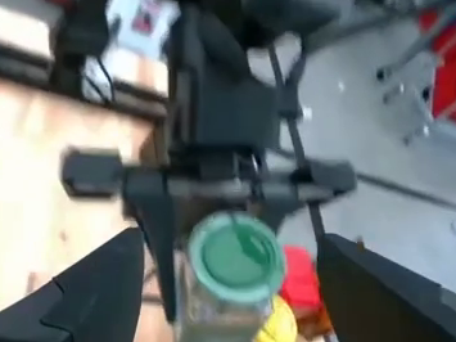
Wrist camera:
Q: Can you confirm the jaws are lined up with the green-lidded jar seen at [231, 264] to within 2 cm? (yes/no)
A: no
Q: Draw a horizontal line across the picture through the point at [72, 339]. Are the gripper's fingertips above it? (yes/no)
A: Yes.
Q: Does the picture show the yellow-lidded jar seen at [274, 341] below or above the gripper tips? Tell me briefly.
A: In the picture, the yellow-lidded jar seen at [274, 341] is below the gripper tips.
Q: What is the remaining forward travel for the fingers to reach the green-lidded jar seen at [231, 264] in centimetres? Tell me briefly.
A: Still 6.1 cm.
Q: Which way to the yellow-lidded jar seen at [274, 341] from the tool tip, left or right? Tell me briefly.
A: right
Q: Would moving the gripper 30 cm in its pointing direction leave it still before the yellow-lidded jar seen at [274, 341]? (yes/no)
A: no
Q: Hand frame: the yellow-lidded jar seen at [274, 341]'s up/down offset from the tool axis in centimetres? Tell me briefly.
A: The yellow-lidded jar seen at [274, 341] is 18.9 cm down.
